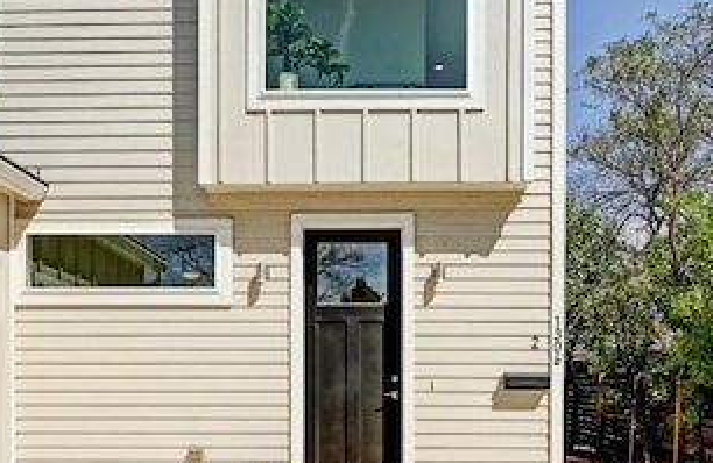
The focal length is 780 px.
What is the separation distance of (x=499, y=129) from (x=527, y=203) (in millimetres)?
667

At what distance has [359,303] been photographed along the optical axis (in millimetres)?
6548

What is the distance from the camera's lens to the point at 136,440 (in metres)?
6.06

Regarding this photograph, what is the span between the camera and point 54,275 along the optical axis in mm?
6284

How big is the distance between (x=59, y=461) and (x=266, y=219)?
261 centimetres

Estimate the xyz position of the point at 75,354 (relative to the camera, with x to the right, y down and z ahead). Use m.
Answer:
(-2.30, 1.01, 6.13)

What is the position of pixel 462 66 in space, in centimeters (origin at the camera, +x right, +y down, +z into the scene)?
(80, -127, 641)

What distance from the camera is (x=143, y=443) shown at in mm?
6067

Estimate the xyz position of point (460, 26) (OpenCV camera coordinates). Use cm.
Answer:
(78, -158, 647)

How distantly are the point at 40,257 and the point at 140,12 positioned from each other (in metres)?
2.20

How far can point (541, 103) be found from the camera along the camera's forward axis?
663cm

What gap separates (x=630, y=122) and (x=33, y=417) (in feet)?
30.9

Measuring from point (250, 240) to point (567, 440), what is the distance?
7.50 m

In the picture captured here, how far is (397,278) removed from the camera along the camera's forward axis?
6547 millimetres

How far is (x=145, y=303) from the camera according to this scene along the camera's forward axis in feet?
20.4

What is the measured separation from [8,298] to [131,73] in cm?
213

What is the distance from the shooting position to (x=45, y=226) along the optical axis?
626cm

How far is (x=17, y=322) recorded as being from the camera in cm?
613
